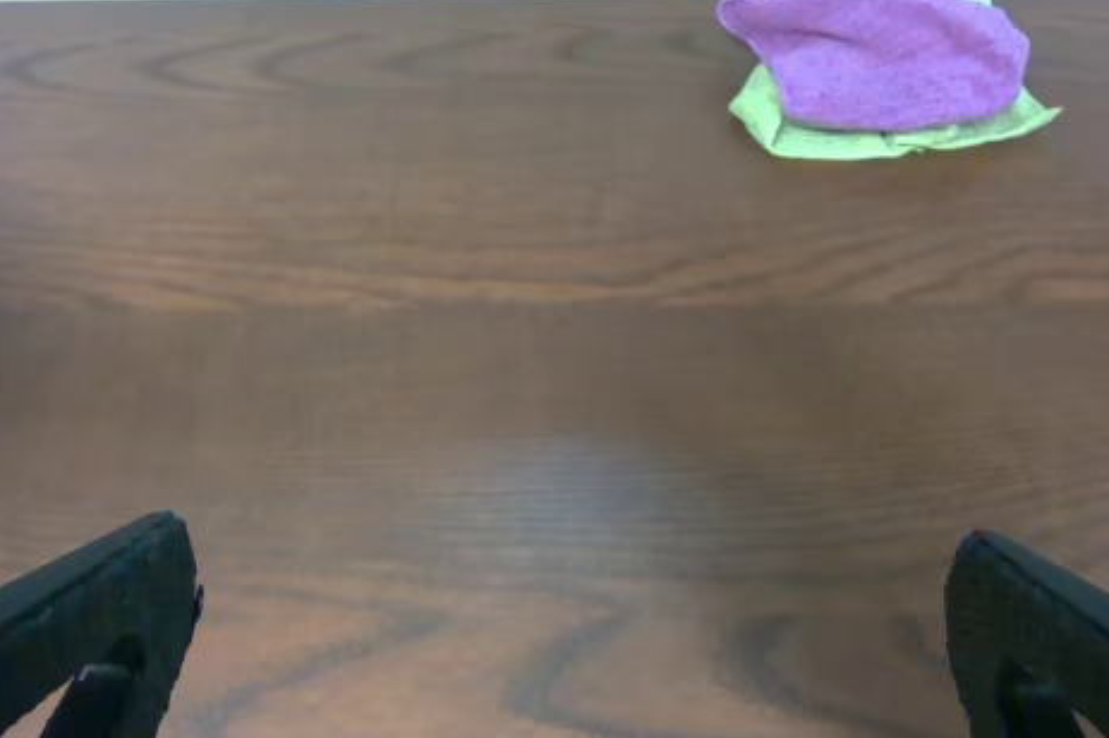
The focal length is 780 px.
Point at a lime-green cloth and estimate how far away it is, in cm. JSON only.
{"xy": [794, 140], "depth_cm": 54.3}
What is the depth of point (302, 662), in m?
0.343
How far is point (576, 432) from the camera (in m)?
0.412
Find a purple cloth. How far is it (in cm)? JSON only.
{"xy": [894, 56], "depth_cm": 54.3}
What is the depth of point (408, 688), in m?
0.336
